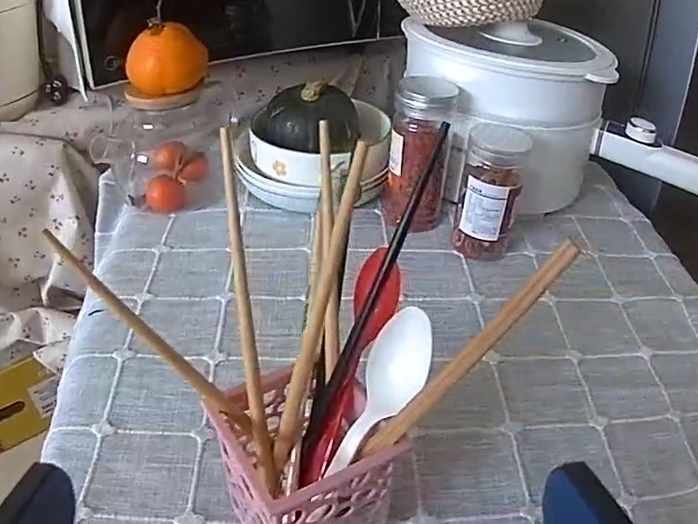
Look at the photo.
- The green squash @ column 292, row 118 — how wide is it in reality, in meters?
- ~0.101m
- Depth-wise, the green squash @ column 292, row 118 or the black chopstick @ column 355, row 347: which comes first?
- the black chopstick
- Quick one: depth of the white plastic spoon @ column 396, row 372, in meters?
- ~0.268m
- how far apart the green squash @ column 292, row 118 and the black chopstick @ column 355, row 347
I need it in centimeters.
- ~35.6cm
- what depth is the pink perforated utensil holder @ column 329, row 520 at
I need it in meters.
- ~0.274m
